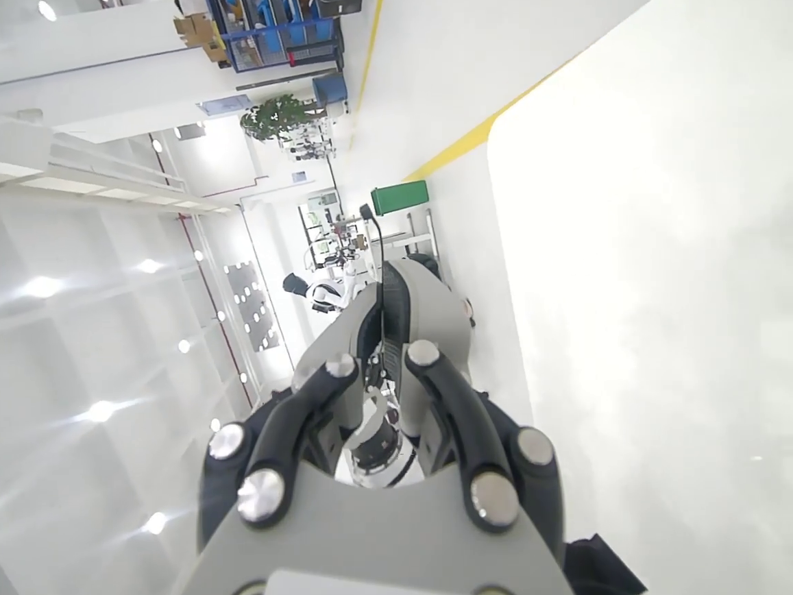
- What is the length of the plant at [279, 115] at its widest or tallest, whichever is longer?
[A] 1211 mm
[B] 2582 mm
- A
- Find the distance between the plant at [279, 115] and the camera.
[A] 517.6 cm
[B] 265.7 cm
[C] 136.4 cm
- A
